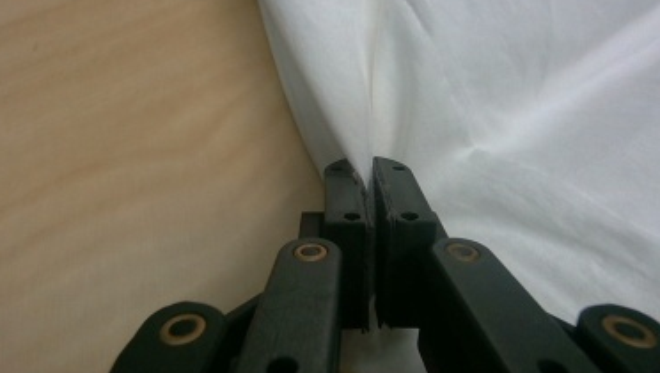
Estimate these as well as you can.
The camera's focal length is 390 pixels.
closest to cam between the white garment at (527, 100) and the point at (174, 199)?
point at (174, 199)
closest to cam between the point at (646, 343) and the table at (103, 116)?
point at (646, 343)
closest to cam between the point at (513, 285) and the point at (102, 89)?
point at (513, 285)
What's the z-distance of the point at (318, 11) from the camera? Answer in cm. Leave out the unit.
12.8
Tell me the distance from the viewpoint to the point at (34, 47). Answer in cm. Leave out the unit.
13.7
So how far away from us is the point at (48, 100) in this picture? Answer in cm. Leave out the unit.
12.7
